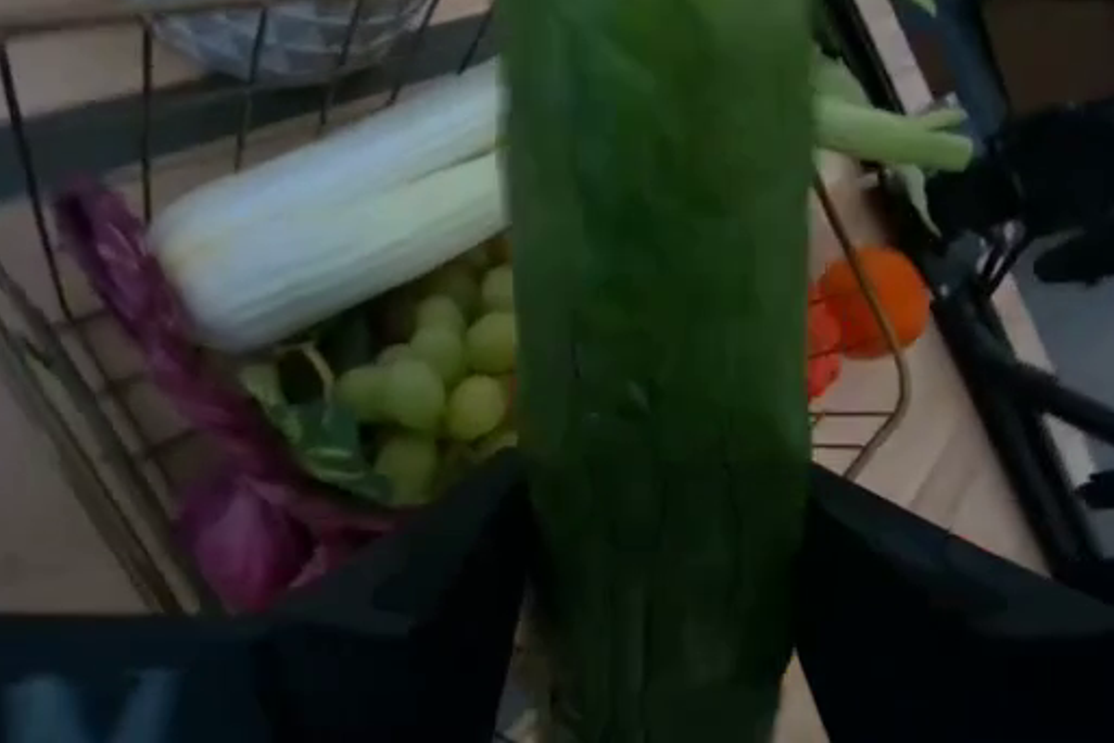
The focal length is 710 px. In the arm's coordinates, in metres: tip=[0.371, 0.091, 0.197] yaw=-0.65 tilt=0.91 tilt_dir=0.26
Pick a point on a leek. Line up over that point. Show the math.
Leek: at (333, 224)
Where the gripper would land: (330, 539)
Error right in the image ≈ -0.022 m
Error up in the image ≈ 0.087 m
Image right, in the arm's axes = (cos(yaw), sin(yaw)) = (cos(-0.65), sin(-0.65)) = (0.796, -0.605)
Image up, in the arm's axes = (-sin(yaw), cos(yaw)) = (0.605, 0.796)
Move = error right × image right + error up × image up = -0.022 × (0.796, -0.605) + 0.087 × (0.605, 0.796) = (0.035, 0.083) m
Goal = tip + move = (0.371, 0.091) + (0.035, 0.083) = (0.406, 0.174) m
Distance to move = √(0.035² + 0.083²) = 0.090 m
Lined up already (within 0.02 m)? 0.090 ≥ 0.02, so no
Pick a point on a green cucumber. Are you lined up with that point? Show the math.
Green cucumber: at (648, 287)
Where the gripper would land: (330, 539)
Error right in the image ≈ -0.029 m (measured in the arm's xy plane; from this camera angle, the point appears right of the landing spot)
Error up in the image ≈ 0.014 m
Image right, in the arm's axes = (cos(yaw), sin(yaw)) = (cos(-0.65), sin(-0.65)) = (0.796, -0.605)
Image up, in the arm's axes = (-sin(yaw), cos(yaw)) = (0.605, 0.796)
Move = error right × image right + error up × image up = -0.029 × (0.796, -0.605) + 0.014 × (0.605, 0.796) = (-0.015, 0.029) m
Goal = tip + move = (0.371, 0.091) + (-0.015, 0.029) = (0.356, 0.120) m
Distance to move = √((-0.015)² + 0.029²) = 0.033 m
Lined up (within 0.02 m)? 0.033 ≥ 0.02, so no
